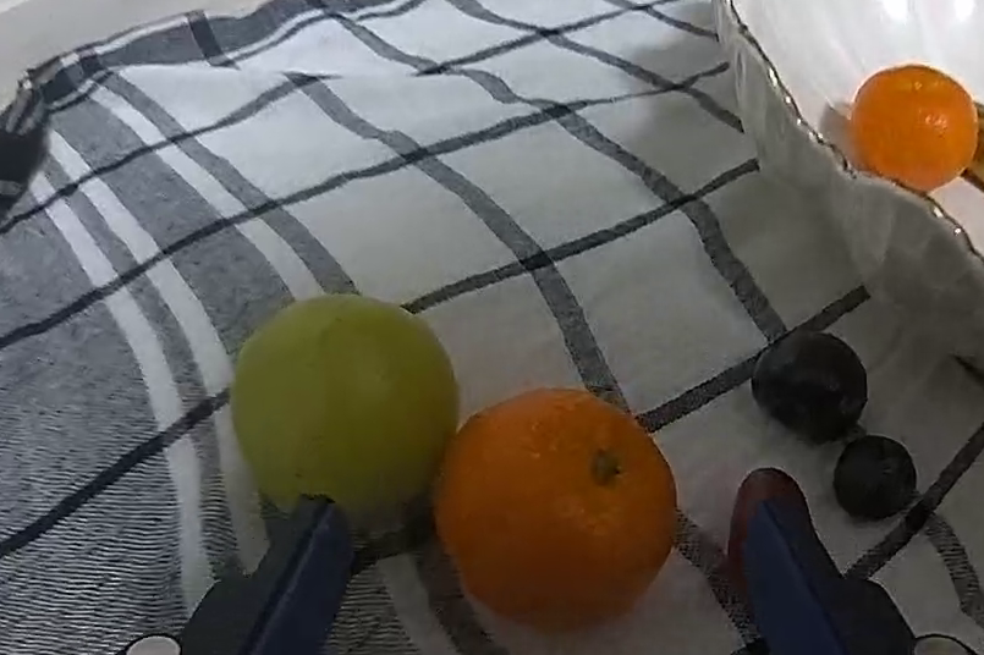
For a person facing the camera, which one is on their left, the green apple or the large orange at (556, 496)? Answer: the large orange
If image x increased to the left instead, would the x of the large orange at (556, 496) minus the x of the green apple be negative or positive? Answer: negative
